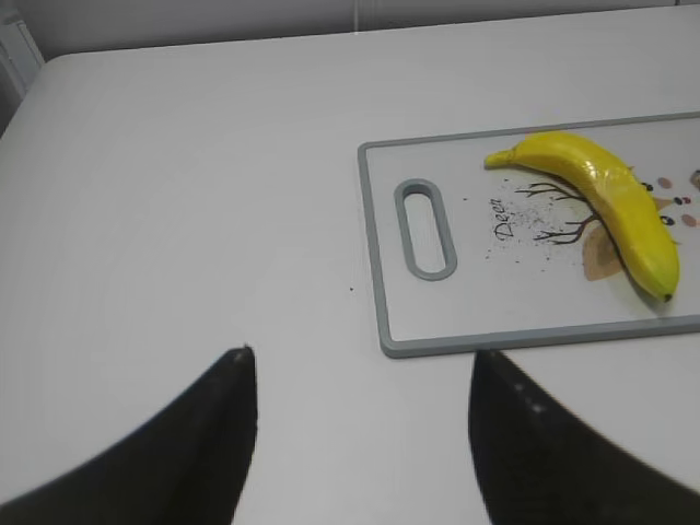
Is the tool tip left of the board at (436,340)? yes
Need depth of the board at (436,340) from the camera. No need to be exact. around 378mm
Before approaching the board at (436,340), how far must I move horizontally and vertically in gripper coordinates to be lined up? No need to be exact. 55mm to the right and 122mm down
